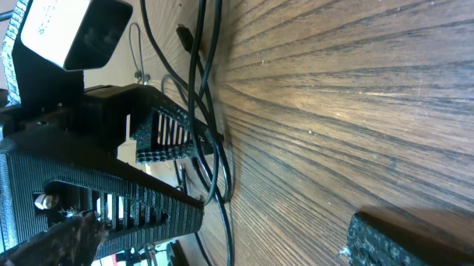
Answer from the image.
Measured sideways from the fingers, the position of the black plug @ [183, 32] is four centimetres left.
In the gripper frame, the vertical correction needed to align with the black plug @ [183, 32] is six centimetres up.
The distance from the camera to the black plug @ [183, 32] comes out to twenty-three centimetres.
